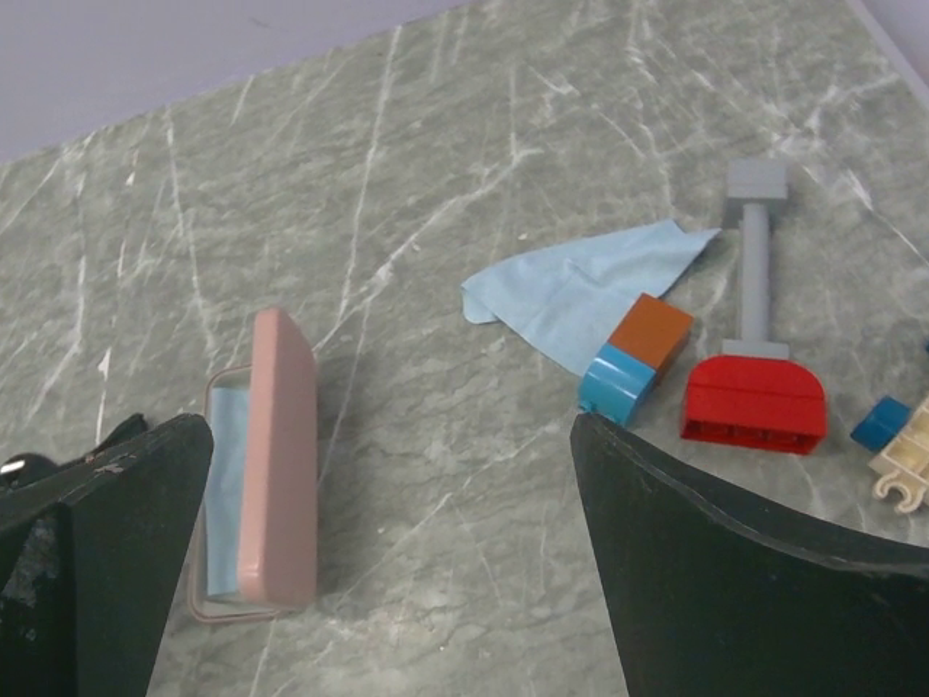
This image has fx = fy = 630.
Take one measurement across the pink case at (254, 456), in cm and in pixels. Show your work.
Physical size: about 18.0 cm
Opposite edges: (251, 618), (258, 312)
Size in pixels = sqrt((258 - 251)^2 + (618 - 312)^2) = 306 px
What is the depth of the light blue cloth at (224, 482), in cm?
40.1
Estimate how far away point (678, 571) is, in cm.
9.1
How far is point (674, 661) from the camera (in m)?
0.092
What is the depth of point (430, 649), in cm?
33.8
